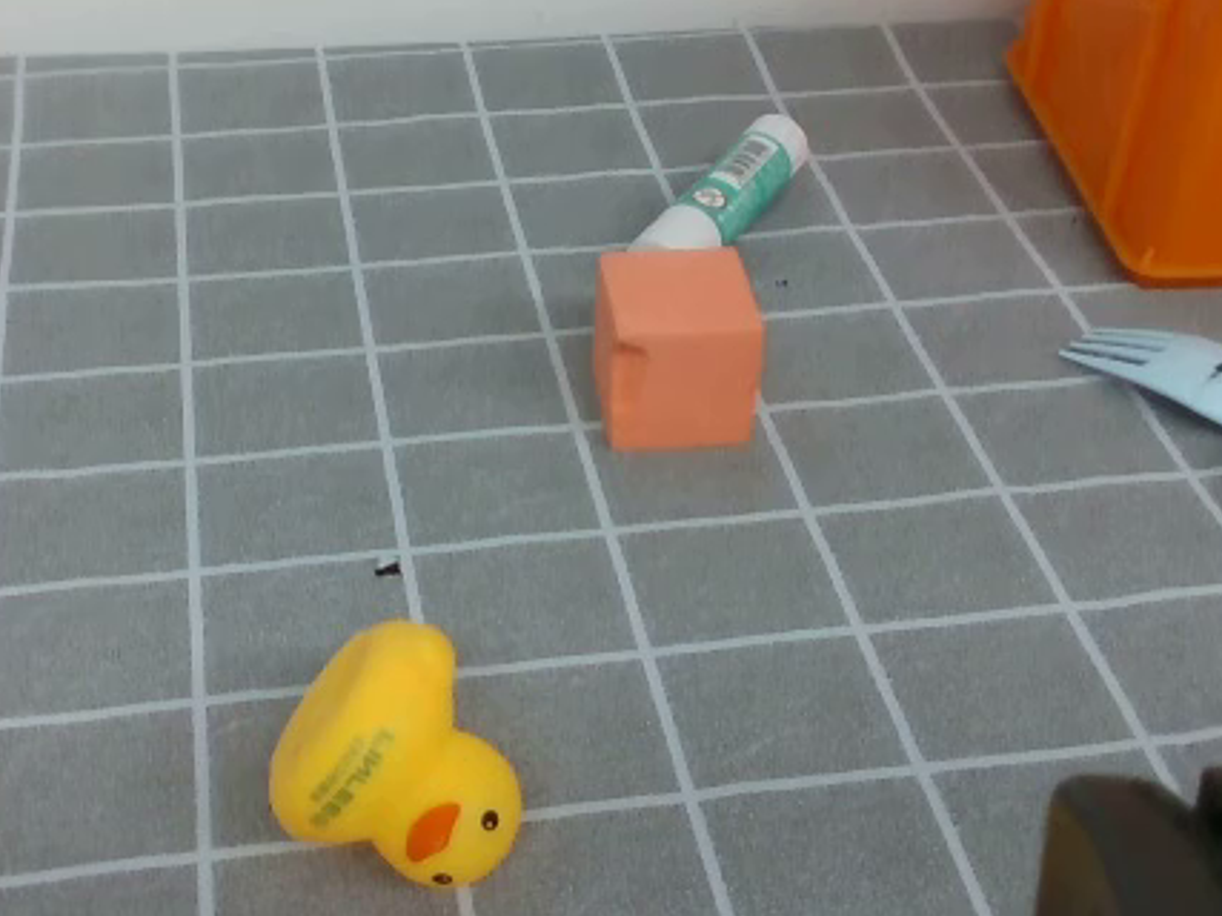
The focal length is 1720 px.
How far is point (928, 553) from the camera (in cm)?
41.3
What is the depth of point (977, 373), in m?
0.467
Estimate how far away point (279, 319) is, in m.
0.483
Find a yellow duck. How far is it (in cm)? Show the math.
Position in the image: (373, 768)
Endpoints: (298, 709), (519, 789)
Apparent size = sqrt((519 - 298)^2 + (789 - 709)^2) = 235 px
True size ≈ 4.6 cm
Distance from the camera = focal length * true size / apparent size = 1720 * 4.6 / 235 = 33.7 cm
